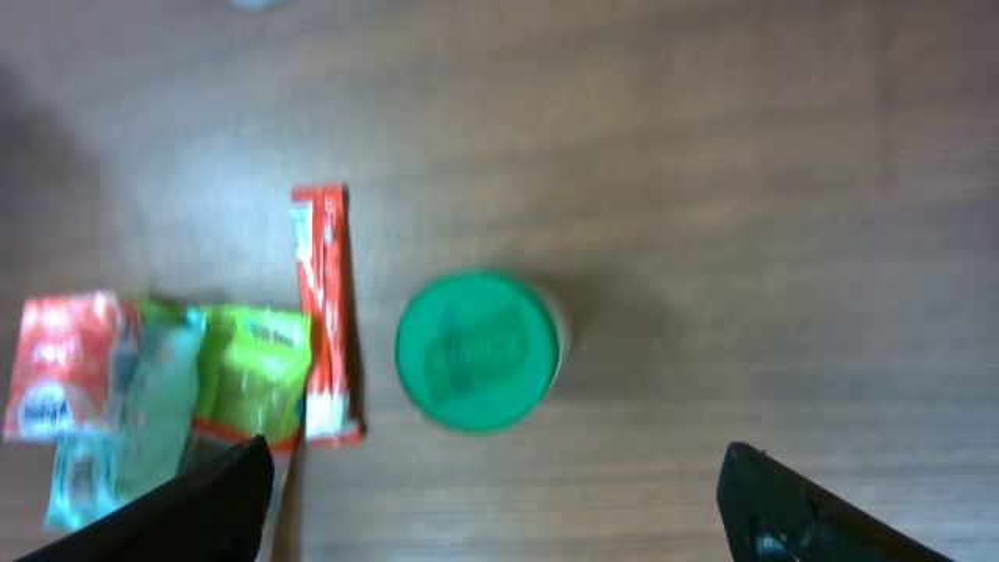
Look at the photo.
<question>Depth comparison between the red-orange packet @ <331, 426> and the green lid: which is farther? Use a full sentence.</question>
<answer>Comparing the red-orange packet @ <331, 426> with the green lid, the object at greater depth is the red-orange packet.</answer>
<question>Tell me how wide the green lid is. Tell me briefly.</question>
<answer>The true width of the green lid is 2.6 in.</answer>
